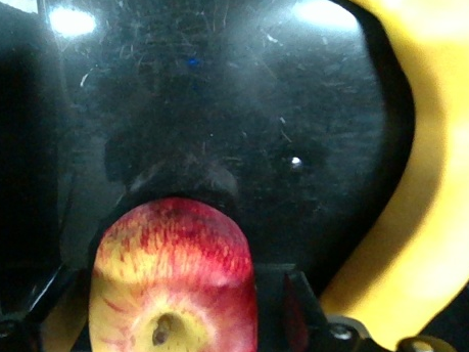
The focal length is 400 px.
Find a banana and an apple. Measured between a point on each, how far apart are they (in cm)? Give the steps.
Banana: at (451, 155), depth ≈ 14.9 cm
Apple: at (173, 291), depth ≈ 12.5 cm
Difference across the image ≈ 11.2 cm
Depth difference = 14.9 - 12.5 = 2.4 cm
Distance = √(difference across the image² + depth difference²) = √(11.2² + 2.4²) = 11.5 cm
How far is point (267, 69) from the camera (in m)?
0.17
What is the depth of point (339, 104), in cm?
17.8
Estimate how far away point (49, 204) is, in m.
0.19
